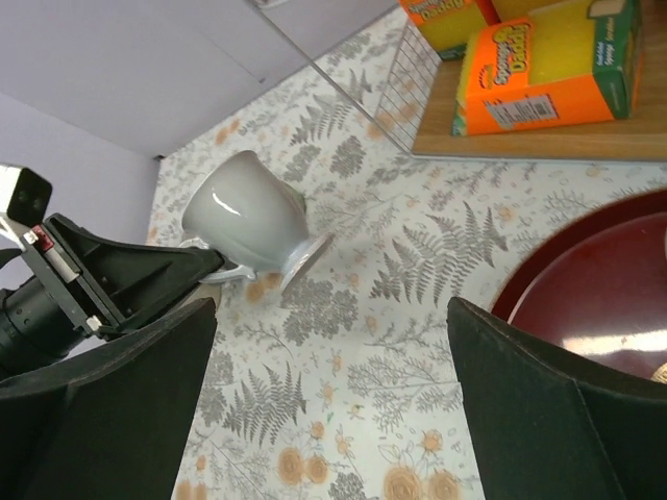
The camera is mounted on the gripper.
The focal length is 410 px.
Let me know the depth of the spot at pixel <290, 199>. 32.0cm.
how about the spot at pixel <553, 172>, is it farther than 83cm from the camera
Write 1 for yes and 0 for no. 0
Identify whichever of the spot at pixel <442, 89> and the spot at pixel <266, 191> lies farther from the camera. The spot at pixel <442, 89>.
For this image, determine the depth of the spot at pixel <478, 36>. 36.1cm.
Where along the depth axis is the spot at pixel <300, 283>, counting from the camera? 53.6cm.
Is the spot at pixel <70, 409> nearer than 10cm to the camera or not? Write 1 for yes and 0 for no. 1
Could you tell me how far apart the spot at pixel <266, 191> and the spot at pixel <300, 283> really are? 24.7cm.
